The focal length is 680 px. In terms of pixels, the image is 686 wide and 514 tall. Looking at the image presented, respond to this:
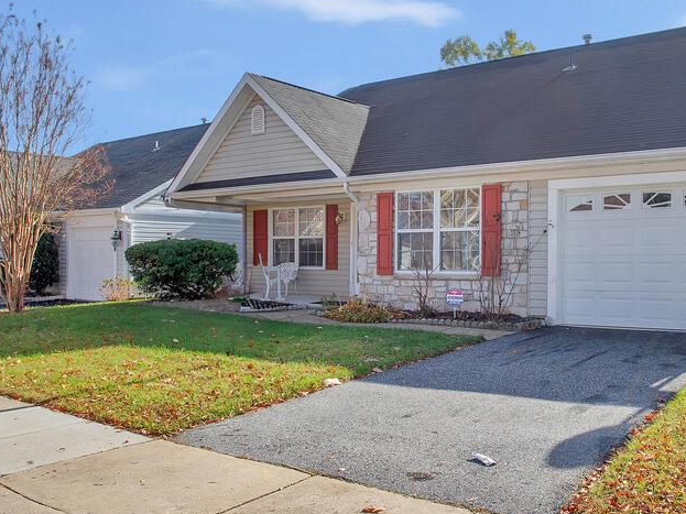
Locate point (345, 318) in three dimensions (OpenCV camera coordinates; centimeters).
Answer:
(8, 105, 1205)

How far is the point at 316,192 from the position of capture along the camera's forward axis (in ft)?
47.4

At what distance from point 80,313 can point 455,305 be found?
692cm

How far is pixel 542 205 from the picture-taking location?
10906 mm

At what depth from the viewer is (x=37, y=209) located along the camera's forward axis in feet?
47.9

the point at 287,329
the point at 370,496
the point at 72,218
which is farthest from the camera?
the point at 72,218

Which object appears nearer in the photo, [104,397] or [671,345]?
[104,397]

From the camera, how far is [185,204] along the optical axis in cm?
1687

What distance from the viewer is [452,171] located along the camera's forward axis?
11.6 meters

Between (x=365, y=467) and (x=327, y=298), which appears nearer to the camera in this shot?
(x=365, y=467)

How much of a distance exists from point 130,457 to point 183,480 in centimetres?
75

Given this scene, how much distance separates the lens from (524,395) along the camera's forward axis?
6.36 meters

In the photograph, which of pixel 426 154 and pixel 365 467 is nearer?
pixel 365 467

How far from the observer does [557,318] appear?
10727mm

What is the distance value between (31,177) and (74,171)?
229cm

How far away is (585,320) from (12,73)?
11553mm

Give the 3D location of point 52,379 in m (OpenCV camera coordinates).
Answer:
(-3.12, 1.31, 8.12)

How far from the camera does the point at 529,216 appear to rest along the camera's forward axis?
11063 mm

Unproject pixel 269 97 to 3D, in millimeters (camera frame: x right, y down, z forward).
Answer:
(-1480, -3313, 14289)

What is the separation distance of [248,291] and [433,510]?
525 inches

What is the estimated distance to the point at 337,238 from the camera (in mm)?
15267

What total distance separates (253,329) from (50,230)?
7727 millimetres

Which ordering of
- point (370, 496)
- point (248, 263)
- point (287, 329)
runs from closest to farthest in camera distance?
point (370, 496), point (287, 329), point (248, 263)
